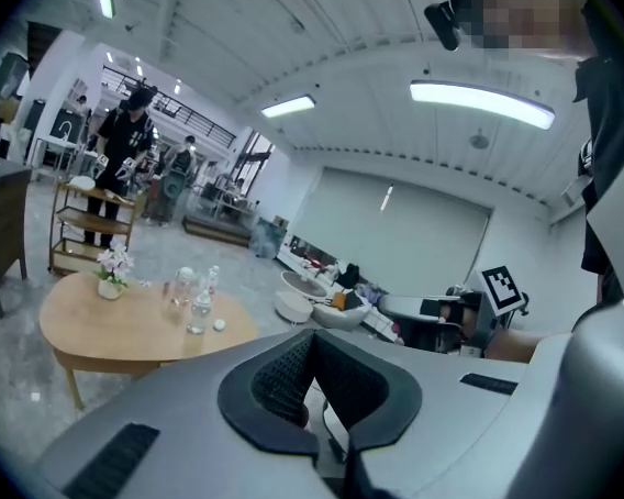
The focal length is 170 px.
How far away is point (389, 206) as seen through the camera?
2783 millimetres

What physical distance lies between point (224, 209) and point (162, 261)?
3231 millimetres

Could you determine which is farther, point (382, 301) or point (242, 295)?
point (242, 295)

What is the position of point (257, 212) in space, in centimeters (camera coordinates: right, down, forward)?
(-154.9, -105.1, 454.6)

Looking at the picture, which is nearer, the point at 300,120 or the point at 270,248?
the point at 300,120

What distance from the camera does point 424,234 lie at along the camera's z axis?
240.1cm

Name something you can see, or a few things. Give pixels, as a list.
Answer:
- table [143,325]

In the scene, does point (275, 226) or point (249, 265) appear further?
point (275, 226)

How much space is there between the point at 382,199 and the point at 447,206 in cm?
112.4

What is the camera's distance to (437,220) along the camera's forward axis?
2299 mm

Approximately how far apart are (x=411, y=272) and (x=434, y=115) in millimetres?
2214

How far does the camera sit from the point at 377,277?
108.22 inches

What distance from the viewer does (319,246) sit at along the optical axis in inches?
136.96

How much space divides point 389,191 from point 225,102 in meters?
3.701

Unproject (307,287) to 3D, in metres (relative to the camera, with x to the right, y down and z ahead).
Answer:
(-0.060, 0.463, 1.993)

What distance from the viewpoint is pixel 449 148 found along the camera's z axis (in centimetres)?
166.2

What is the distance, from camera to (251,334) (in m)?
0.760

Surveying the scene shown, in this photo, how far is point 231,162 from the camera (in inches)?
274.46
